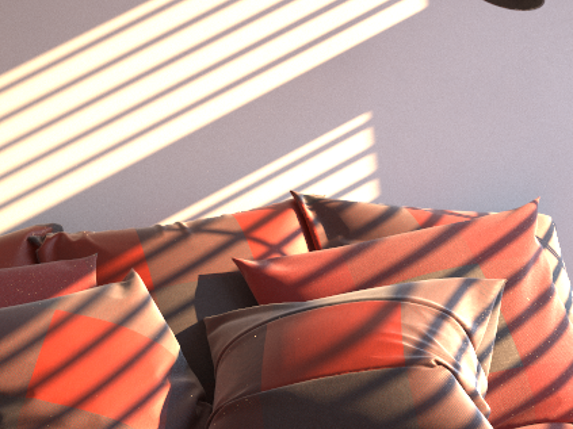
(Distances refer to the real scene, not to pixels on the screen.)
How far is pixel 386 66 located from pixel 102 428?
4.86ft

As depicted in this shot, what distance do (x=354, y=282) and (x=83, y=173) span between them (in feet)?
2.78

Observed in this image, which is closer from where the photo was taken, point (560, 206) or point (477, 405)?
point (477, 405)

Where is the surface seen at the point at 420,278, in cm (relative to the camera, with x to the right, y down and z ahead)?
(30, 14, 267)

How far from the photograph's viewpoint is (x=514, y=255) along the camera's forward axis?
8.94 ft

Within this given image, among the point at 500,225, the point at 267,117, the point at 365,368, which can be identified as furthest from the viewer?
the point at 267,117

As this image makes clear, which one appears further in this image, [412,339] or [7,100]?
[7,100]

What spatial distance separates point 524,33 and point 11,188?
58.4 inches

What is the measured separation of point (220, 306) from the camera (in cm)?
276

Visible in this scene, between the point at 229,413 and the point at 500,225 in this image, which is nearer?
the point at 229,413

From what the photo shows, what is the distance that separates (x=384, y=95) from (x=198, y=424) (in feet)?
4.13

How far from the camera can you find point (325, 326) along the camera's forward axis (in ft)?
7.71

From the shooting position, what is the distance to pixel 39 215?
10.2 feet

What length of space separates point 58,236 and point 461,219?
1014mm

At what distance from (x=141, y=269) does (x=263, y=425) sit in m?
0.72

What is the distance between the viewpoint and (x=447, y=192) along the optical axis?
3359 mm

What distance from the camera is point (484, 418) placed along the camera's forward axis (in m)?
2.19

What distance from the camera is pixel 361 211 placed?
3.03m

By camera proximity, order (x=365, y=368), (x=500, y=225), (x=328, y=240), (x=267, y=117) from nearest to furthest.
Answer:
(x=365, y=368), (x=500, y=225), (x=328, y=240), (x=267, y=117)

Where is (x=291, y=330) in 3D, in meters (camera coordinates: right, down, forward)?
(0.01, 0.23, 2.38)

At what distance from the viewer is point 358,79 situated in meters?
3.29

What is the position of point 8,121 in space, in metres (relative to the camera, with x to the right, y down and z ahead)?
(-0.72, -0.24, 3.08)

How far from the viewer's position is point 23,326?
7.83 feet
